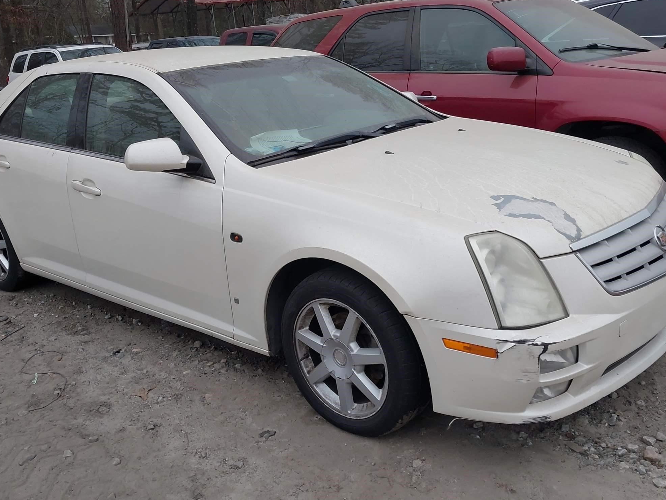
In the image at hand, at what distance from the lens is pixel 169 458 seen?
2921 millimetres

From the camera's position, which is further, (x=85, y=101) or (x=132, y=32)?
(x=132, y=32)

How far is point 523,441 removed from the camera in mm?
2853

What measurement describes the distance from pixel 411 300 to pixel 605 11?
21.8 ft

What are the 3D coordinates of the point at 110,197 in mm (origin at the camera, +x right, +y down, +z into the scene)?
(-1181, -279, 3565)

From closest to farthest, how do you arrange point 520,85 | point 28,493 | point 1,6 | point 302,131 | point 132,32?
point 28,493, point 302,131, point 520,85, point 1,6, point 132,32

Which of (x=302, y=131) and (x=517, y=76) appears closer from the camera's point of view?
(x=302, y=131)

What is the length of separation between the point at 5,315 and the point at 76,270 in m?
0.88

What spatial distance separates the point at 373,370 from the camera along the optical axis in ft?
9.35

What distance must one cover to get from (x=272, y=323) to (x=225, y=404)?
1.74 feet

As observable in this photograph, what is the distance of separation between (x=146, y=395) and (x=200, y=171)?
119 centimetres

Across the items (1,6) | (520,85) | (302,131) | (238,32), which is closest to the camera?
(302,131)

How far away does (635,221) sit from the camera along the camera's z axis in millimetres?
2730

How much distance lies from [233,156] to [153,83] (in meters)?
0.74

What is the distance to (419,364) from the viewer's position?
263 cm

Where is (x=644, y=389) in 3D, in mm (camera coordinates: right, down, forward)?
(1426, 639, 3104)

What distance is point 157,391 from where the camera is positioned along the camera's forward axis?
348cm

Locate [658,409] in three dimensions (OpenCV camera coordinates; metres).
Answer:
(1.42, 0.70, 2.97)

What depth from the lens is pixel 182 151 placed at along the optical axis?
3281mm

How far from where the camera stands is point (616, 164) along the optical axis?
3198 millimetres

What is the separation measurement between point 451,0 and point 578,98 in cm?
141

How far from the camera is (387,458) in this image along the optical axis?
2793 millimetres

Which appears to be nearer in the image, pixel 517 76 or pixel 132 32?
pixel 517 76
